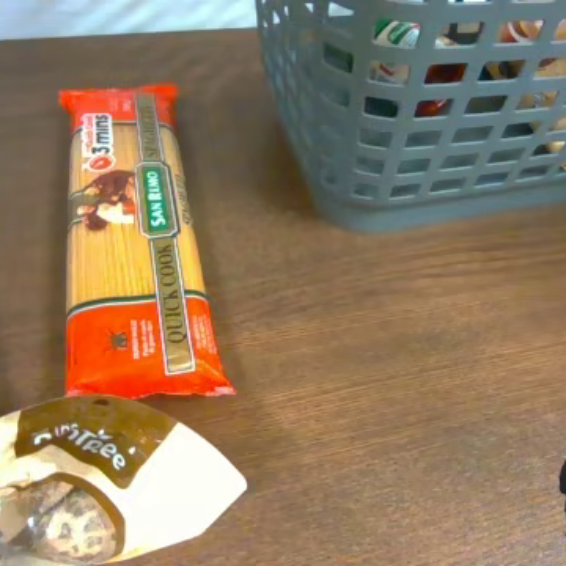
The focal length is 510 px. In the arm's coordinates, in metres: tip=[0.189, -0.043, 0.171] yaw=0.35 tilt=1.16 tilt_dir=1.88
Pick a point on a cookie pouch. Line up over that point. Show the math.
Cookie pouch: pixel (104, 481)
Going straight down, the gripper lands: below the image
Gap right in the image ≈ -0.075 m
Gap up in the image ≈ 0.040 m
Image right, in the arm's axes = (cos(yaw), sin(yaw)) = (cos(0.35), sin(0.35)) = (0.939, 0.343)
Image up, in the arm's axes = (-sin(yaw), cos(yaw)) = (-0.343, 0.939)
Move = gap right × image right + gap up × image up = -0.075 × (0.939, 0.343) + 0.040 × (-0.343, 0.939) = (-0.084, 0.012) m
Goal = tip + move = (0.189, -0.043) + (-0.084, 0.012) = (0.105, -0.031) m
Length of the move = √((-0.084)² + 0.012²) = 0.085 m
Lined up before moving (within 0.02 m)? 0.085 ≥ 0.02, so no
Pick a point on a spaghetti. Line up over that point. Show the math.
Spaghetti: pixel (135, 236)
Going straight down, the gripper lands: below the image
Gap right in the image ≈ -0.100 m
Gap up in the image ≈ 0.206 m
Image right, in the arm's axes = (cos(yaw), sin(yaw)) = (cos(0.35), sin(0.35)) = (0.939, 0.343)
Image up, in the arm's axes = (-sin(yaw), cos(yaw)) = (-0.343, 0.939)
Move = gap right × image right + gap up × image up = -0.100 × (0.939, 0.343) + 0.206 × (-0.343, 0.939) = (-0.165, 0.159) m
Goal = tip + move = (0.189, -0.043) + (-0.165, 0.159) = (0.024, 0.116) m
Length of the move = √((-0.165)² + 0.159²) = 0.229 m
Lined up before moving (within 0.02 m)? 0.229 ≥ 0.02, so no
